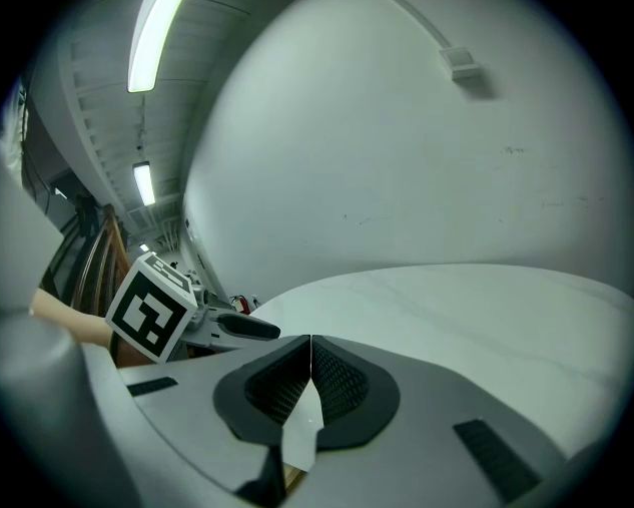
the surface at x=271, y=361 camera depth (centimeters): 7
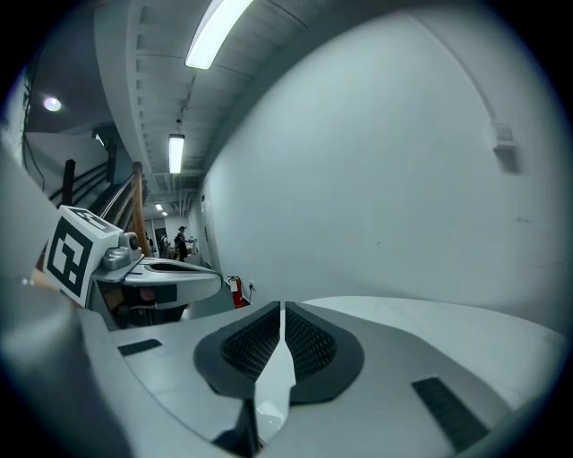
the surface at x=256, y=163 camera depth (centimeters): 101
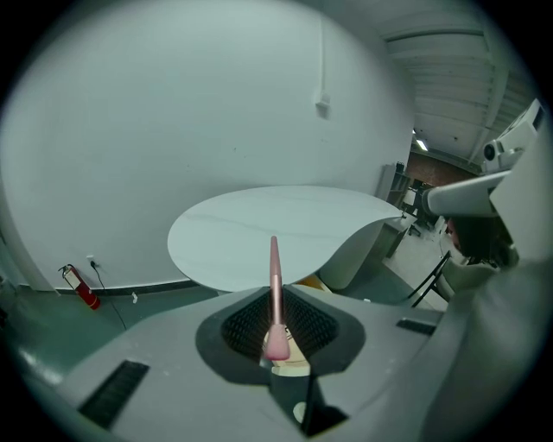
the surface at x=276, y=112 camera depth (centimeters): 59
